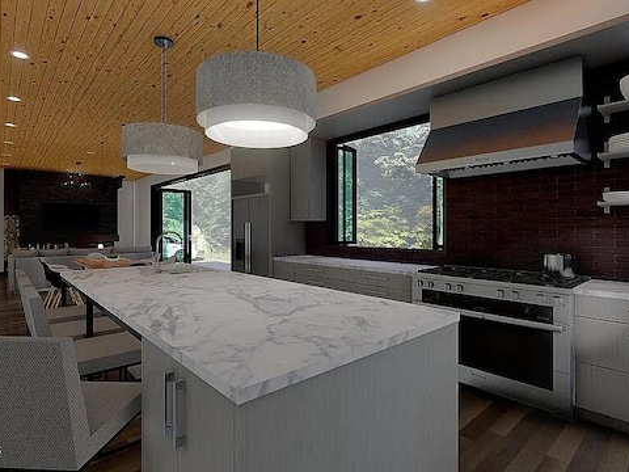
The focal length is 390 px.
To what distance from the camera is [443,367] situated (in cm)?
147

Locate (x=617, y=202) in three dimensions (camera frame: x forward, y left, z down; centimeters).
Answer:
(258, -198, -22)

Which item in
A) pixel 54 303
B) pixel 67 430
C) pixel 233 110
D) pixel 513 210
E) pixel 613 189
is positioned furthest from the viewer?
pixel 54 303

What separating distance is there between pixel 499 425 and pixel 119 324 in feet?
7.94

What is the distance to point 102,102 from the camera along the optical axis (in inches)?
180

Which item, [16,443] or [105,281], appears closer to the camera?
[16,443]

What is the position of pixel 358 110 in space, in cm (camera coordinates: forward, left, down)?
(386, -43, -123)

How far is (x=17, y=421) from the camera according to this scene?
1.18 meters

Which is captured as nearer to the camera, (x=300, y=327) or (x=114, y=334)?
(x=300, y=327)

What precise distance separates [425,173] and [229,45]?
1943mm

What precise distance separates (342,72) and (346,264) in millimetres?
1886

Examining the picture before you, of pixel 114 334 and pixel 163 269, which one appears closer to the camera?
pixel 114 334

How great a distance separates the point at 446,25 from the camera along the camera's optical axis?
2.84 metres

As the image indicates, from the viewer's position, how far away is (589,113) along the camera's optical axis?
2.79 meters

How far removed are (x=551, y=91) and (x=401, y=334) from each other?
239 cm

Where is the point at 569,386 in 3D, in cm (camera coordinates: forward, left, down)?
(244, -158, 93)

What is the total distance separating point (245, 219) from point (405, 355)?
418 cm

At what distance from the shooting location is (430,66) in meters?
3.14

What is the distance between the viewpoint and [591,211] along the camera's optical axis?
2876mm

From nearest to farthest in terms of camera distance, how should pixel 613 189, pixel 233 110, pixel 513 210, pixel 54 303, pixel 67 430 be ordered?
pixel 67 430
pixel 233 110
pixel 613 189
pixel 513 210
pixel 54 303

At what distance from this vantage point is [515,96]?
9.52 ft

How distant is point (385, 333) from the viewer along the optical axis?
4.08 feet

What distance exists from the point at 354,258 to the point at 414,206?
977 mm
